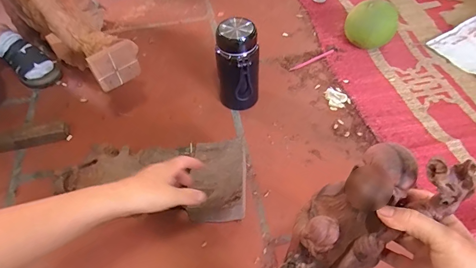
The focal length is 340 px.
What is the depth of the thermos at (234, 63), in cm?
78.3
